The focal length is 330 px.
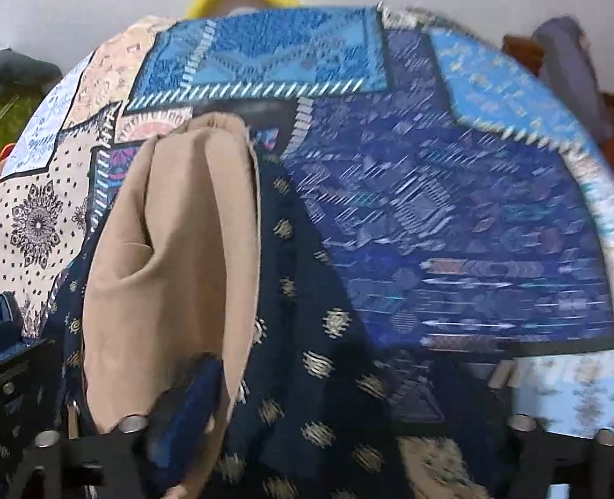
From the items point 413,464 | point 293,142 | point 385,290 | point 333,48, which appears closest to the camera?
point 413,464

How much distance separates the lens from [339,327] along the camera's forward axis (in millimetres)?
126

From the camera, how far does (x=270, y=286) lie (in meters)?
0.126

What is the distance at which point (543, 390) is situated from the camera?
114 mm

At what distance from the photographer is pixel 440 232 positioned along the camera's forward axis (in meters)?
0.161

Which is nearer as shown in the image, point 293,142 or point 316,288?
point 316,288

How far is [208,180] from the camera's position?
0.503 feet

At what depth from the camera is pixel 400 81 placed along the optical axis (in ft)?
0.805

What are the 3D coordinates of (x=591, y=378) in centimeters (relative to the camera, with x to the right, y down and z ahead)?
(13.9, 6.2, 10.7)

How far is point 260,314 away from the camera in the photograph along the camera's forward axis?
117 mm

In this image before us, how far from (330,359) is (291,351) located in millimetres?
15

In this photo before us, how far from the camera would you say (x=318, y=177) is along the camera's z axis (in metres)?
0.183

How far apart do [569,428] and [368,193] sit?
0.163m

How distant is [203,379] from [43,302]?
0.904 feet

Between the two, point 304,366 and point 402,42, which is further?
point 402,42

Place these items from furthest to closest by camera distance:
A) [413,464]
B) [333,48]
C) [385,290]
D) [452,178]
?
[333,48] > [452,178] > [385,290] > [413,464]

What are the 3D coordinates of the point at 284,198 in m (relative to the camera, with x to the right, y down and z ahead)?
(-0.011, -0.024, 0.156)

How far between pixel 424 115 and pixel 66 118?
417 millimetres

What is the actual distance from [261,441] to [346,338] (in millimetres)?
51

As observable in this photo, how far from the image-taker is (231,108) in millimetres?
275

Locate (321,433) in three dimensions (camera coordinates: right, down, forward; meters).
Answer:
(0.004, 0.064, 0.103)

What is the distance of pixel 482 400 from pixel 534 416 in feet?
0.248

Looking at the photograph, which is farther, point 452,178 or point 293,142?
point 293,142
